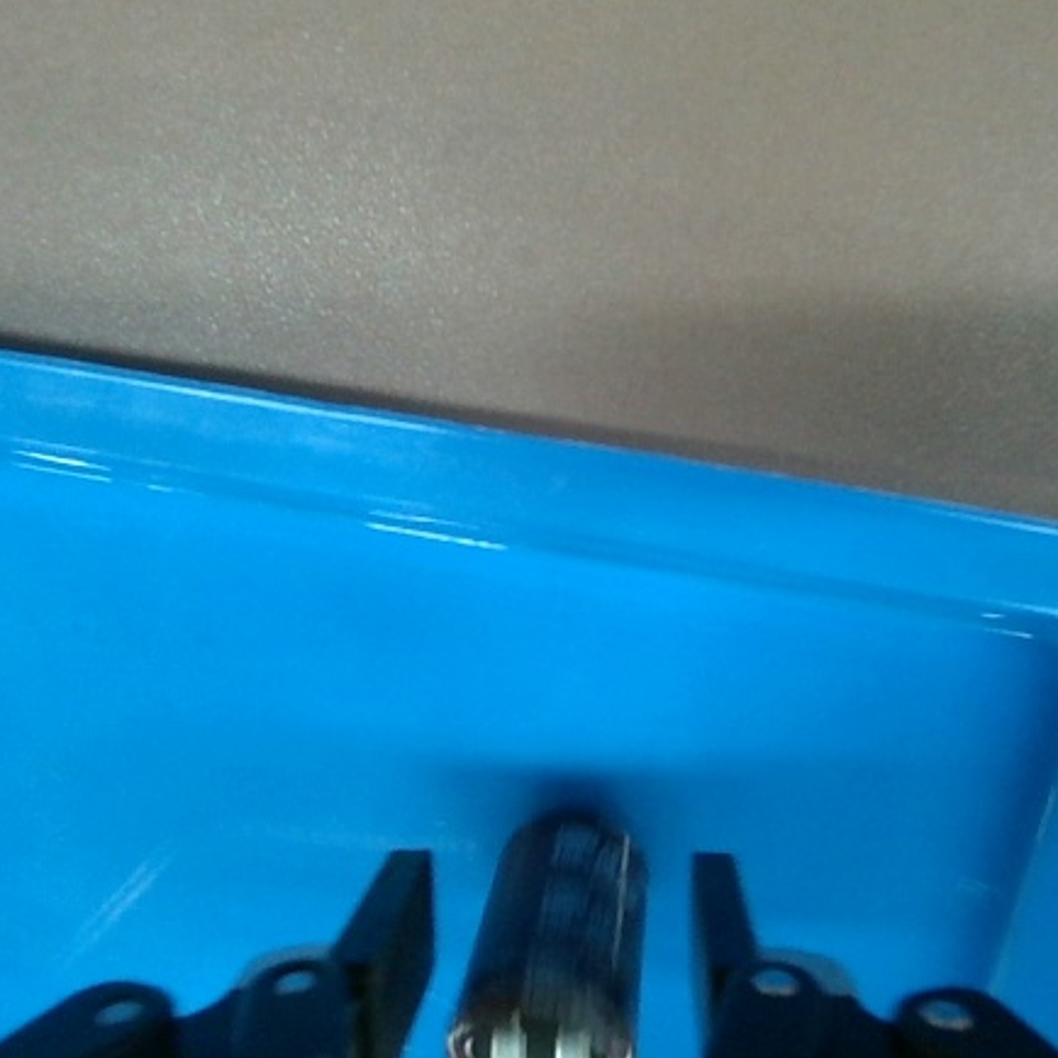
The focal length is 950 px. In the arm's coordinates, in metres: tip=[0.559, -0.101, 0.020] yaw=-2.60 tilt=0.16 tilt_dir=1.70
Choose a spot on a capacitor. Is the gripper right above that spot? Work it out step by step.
Capacitor: at (554, 969)
Going straight down, the gripper lands at: (557, 938)
Gap right in the picture ≈ 0.002 m
Gap up in the picture ≈ 0.005 m (as if seen from straight overhead; perspective puts the point's pixel below the landing spot)
Picture right, in the arm's axes = (cos(yaw), sin(yaw)) = (cos(-2.60), sin(-2.60)) = (-0.857, -0.516)
Picture up, in the arm's axes = (-sin(yaw), cos(yaw)) = (0.516, -0.857)
Move = gap right · picture right + gap up · picture up = 0.002 · (-0.857, -0.516) + 0.005 · (0.516, -0.857) = (0.001, -0.005) m
Target = tip + move = (0.559, -0.101) + (0.001, -0.005) = (0.560, -0.106) m
Length of the move = √(0.001² + (-0.005)²) = 0.005 m
Lined up (within 0.02 m)? 0.005 < 0.02, so yes
